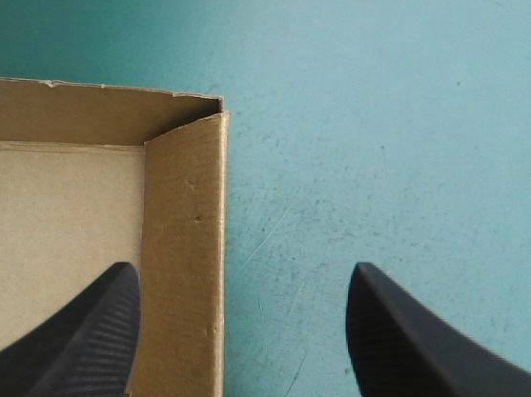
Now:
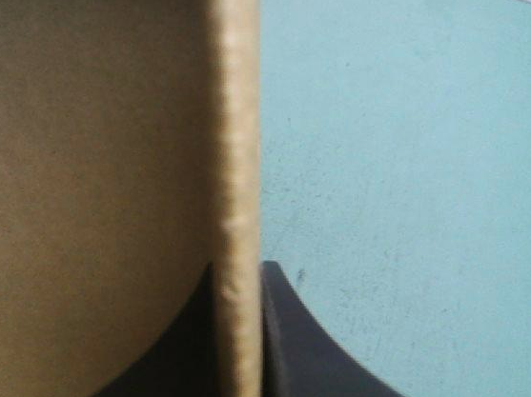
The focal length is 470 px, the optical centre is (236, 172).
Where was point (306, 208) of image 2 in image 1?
[397, 260]
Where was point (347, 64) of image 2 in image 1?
[462, 82]
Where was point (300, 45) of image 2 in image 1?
[405, 55]
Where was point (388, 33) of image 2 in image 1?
[517, 45]
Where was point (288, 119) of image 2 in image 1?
[383, 147]
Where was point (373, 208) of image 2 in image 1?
[479, 266]
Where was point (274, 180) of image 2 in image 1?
[360, 222]
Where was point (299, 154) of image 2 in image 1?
[394, 192]
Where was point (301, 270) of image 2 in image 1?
hidden
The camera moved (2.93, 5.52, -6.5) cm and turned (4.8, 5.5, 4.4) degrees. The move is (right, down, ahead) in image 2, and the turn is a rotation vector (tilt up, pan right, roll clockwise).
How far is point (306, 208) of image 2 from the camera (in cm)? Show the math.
Same point in image 1: (397, 260)
Lens distortion: small
With the camera's turn undone = (397, 260) rotated by (-4.8, -5.5, -4.4) degrees = (358, 287)
Shift in y = 287 - 208 = 79 px
Pixels from centre = 287 - 172 = 115 px
Depth = (focal length × move down - pixels from centre × move ahead) / shift = (470 × 5.52 - 115 × (-6.5)) / 79 = (2594.4 - (-747.5)) / 79 = 3341.9 / 79 = 42.3 cm
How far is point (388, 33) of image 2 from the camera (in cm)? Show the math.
Same point in image 1: (517, 45)
Lens distortion: small
With the camera's turn undone = (517, 45) rotated by (-4.8, -5.5, -4.4) degrees = (446, 74)
Shift in x = 446 - 388 = 58 px
Pixels from centre = 446 - 236 = 210 px
Depth = (focal length × move right - pixels from centre × move ahead) / shift = (470 × 2.93 - 210 × (-6.5)) / 58 = (1377.1 - (-1365)) / 58 = 2742.1 / 58 = 47.3 cm
